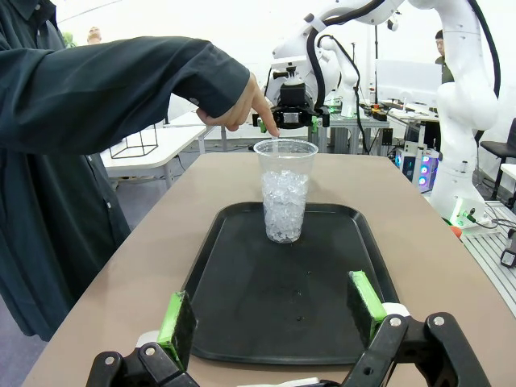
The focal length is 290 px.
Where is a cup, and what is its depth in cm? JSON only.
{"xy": [285, 192], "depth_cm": 40.7}
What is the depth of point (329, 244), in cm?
44.6
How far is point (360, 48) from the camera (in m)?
2.930
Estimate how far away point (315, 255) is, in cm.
42.5
